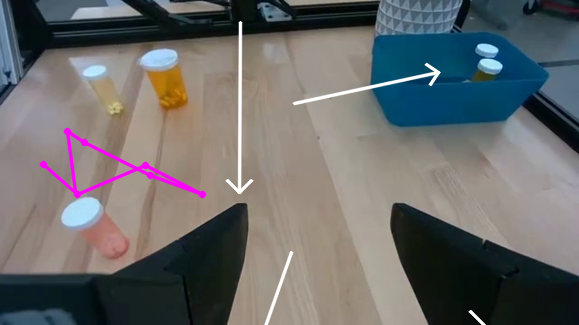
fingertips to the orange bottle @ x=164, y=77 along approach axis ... 28.4 cm
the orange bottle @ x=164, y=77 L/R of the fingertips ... left
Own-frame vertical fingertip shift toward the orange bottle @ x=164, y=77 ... up
